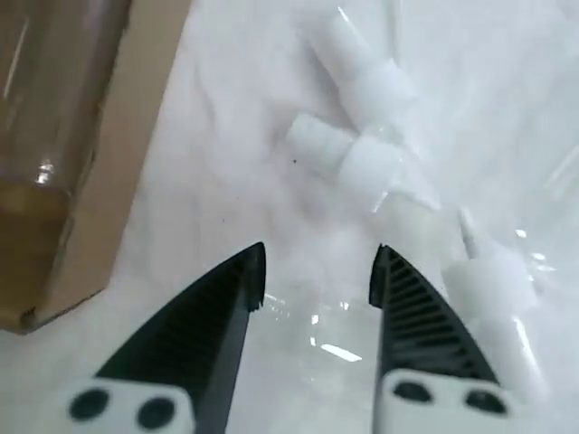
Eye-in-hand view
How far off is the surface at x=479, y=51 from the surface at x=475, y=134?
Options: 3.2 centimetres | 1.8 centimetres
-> 3.2 centimetres
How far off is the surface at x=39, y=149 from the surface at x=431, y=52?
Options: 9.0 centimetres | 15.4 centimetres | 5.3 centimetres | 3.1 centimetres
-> 15.4 centimetres
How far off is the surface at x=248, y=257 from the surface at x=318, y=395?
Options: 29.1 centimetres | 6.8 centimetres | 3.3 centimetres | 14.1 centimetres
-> 6.8 centimetres
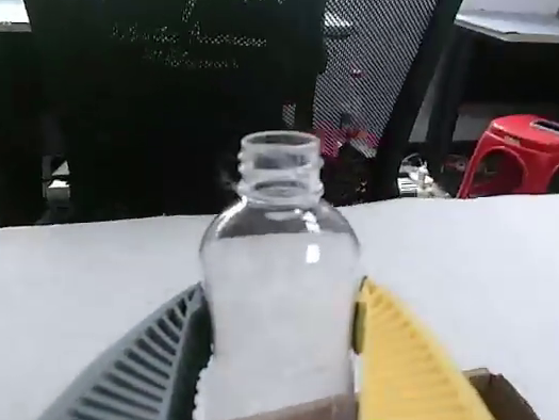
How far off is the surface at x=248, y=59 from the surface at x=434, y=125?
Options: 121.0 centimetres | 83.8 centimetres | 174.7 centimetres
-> 174.7 centimetres
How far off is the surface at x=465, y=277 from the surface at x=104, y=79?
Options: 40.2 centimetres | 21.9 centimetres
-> 40.2 centimetres
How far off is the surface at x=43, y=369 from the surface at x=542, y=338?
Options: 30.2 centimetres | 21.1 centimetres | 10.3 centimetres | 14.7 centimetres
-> 30.2 centimetres
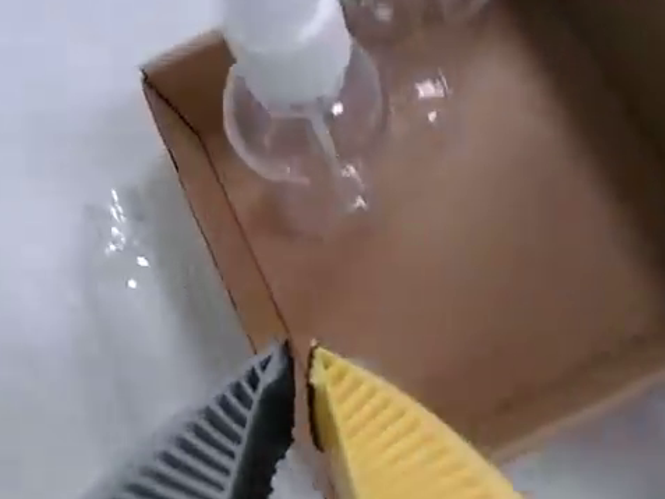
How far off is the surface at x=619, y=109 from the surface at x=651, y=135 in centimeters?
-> 1.5 centimetres
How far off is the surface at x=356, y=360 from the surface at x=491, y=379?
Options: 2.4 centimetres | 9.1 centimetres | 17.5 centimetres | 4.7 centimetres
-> 4.7 centimetres
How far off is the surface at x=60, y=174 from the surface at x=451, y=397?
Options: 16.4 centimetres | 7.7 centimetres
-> 16.4 centimetres
